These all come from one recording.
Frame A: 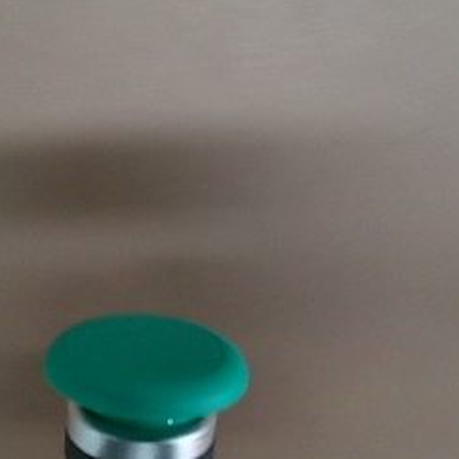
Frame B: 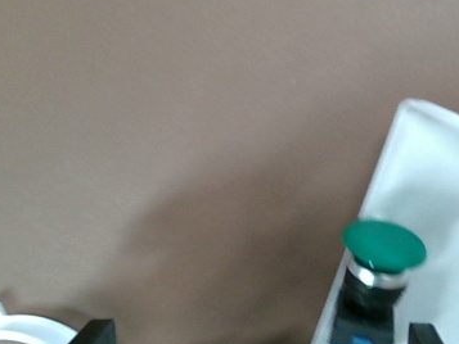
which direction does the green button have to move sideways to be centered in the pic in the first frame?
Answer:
right
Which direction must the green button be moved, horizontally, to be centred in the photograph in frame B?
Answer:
left
